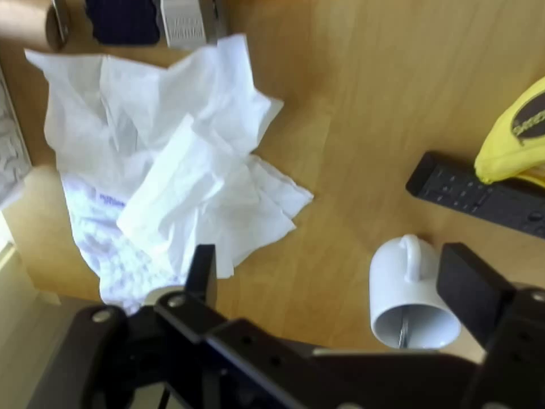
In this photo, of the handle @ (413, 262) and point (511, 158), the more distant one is the handle @ (413, 262).
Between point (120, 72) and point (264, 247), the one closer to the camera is point (120, 72).
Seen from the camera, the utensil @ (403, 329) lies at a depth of 464 mm.
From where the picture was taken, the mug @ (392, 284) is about 425 mm away.
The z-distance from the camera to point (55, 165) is 474 mm.
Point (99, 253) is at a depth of 522 mm.
